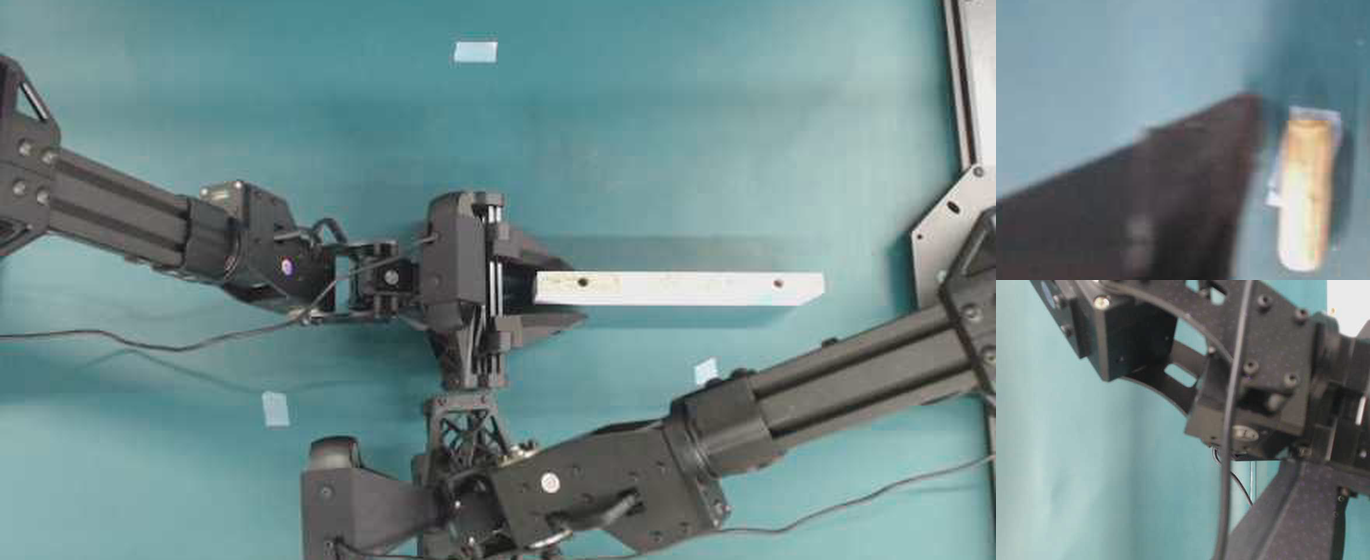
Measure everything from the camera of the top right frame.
the rod at x=1303, y=184 z-depth	18 cm.
the rod at x=1303, y=184 tip-to-tip length	3 cm.
